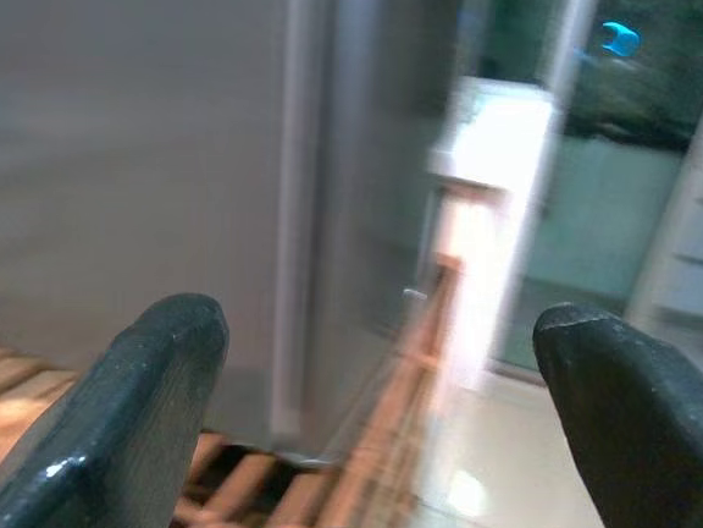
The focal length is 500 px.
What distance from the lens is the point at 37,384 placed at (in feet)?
1.382

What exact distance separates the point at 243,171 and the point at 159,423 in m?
0.234

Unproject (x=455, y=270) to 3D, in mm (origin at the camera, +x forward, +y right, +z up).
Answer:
(793, 165, -11)

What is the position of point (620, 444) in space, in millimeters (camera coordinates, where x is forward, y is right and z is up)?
(74, 40, -27)

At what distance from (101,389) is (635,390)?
2.92 inches

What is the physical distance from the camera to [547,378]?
0.096 meters

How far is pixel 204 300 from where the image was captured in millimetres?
95

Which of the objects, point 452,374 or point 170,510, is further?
point 452,374

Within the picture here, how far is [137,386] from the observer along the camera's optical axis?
0.064 metres

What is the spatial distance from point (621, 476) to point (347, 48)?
0.794ft

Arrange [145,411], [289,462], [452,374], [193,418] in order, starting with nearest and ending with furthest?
[145,411]
[193,418]
[289,462]
[452,374]

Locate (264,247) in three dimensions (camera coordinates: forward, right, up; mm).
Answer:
(301, -54, 10)

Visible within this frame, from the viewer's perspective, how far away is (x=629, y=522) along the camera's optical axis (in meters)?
0.072

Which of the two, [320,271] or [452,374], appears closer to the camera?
[320,271]

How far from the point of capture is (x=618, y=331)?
8.2 centimetres

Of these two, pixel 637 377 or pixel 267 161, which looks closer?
pixel 637 377

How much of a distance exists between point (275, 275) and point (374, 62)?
0.140 metres

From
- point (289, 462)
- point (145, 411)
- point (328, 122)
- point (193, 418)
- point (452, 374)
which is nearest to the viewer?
point (145, 411)

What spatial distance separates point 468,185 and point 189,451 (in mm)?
729

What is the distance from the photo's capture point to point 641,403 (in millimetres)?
70

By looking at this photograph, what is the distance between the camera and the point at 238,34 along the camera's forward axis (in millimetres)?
256

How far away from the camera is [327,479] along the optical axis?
381mm

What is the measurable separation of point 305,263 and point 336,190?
0.158ft
